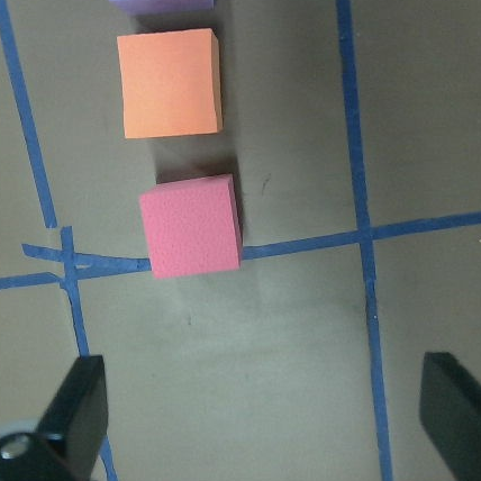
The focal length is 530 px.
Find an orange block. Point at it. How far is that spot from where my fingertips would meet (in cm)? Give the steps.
Where the fingertips would meet: at (263, 360), depth ≈ 15.9 cm
Orange block: at (170, 69), depth ≈ 32.0 cm
Forward = object depth - fingertip depth = 32.0 - 15.9 = 16.1 cm
Right of the fingertips ≈ -4.6 cm
Down from the fingertips ≈ -13.9 cm
Total distance = √(forward² + right² + down²) = √(16.1² + (-4.6)² + (-13.9)²) = 21.8 cm
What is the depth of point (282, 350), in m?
0.429
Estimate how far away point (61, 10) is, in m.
0.372
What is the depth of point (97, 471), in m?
0.468
